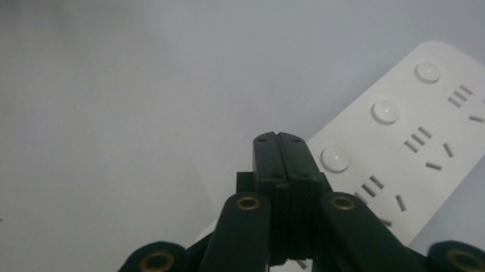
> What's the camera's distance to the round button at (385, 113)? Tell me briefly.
From where the picture was taken, the round button at (385, 113) is about 15.7 cm away.
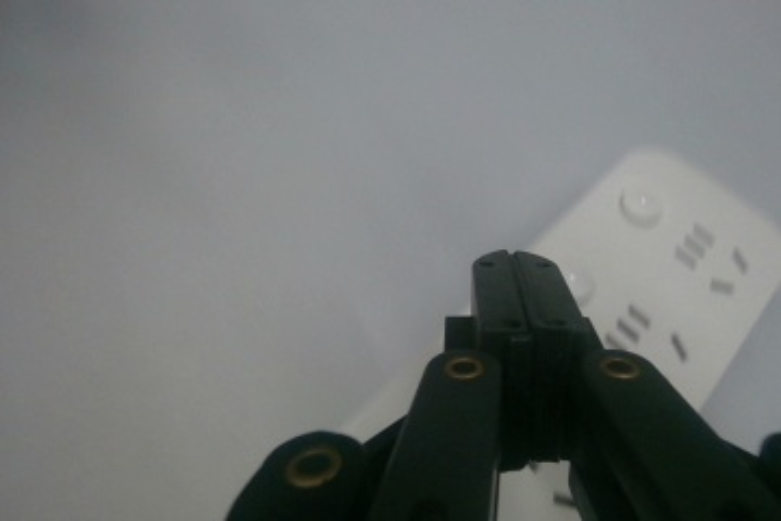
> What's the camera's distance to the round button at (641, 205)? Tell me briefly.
From where the picture was taken, the round button at (641, 205) is about 16.2 cm away.
